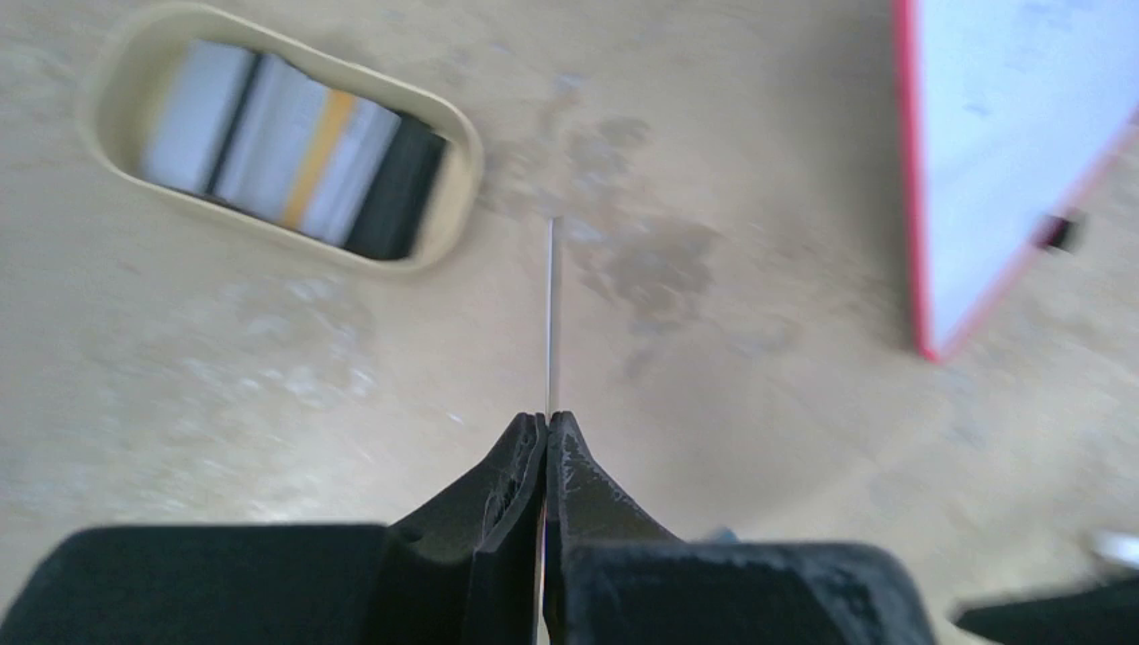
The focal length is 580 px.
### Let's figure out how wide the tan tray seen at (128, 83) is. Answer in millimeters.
110 mm

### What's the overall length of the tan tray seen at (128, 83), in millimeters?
220 mm

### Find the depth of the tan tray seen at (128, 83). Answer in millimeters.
323 mm

